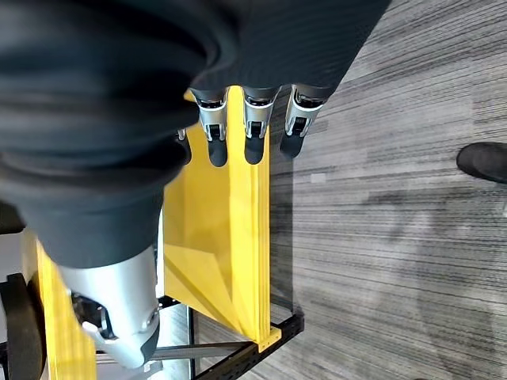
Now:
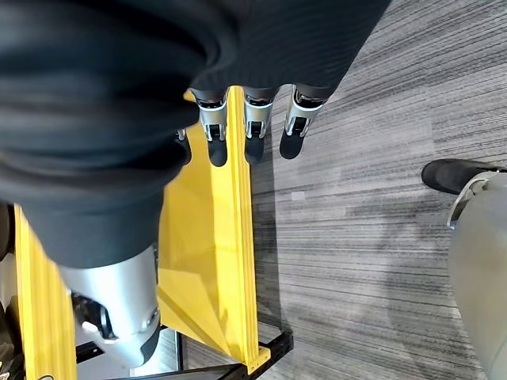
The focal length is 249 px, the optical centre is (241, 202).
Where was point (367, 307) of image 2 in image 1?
[384, 295]
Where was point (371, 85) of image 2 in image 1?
[407, 58]
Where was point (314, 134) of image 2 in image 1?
[340, 112]
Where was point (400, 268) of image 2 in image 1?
[423, 257]
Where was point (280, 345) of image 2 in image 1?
[290, 326]
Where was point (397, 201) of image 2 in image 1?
[426, 187]
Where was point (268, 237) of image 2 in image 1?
[284, 220]
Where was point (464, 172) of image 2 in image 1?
[504, 158]
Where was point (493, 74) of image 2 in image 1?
out of view
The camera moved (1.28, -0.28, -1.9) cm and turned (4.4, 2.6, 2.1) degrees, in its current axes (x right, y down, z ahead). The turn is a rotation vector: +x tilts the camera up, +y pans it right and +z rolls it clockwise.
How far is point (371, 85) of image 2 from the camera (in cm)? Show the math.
In image 1: (407, 58)
Lens distortion: small
Without the rotation = (407, 58) rotated by (-4.4, -2.6, -2.1) degrees = (380, 81)
Parallax in x = 380 - 371 = 9 px, too small to triangulate
Depth by eye ≈ 55.6 cm
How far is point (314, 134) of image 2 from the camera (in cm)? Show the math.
In image 1: (340, 112)
Lens distortion: small
Without the rotation = (340, 112) rotated by (-4.4, -2.6, -2.1) degrees = (322, 131)
Parallax in x = 322 - 314 = 8 px, too small to triangulate
Depth by eye ≈ 63.3 cm
